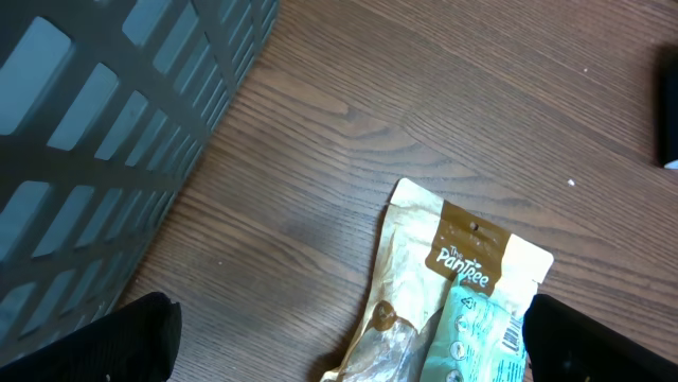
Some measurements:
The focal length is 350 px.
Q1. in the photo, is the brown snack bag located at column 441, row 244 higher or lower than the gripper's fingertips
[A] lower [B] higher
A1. [B]

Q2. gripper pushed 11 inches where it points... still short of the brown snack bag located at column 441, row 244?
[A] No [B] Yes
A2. [A]

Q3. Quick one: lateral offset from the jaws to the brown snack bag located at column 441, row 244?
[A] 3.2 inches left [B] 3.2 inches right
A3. [B]

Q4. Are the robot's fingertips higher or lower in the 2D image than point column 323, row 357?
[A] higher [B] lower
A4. [A]

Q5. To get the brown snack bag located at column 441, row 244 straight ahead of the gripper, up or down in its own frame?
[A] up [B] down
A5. [B]

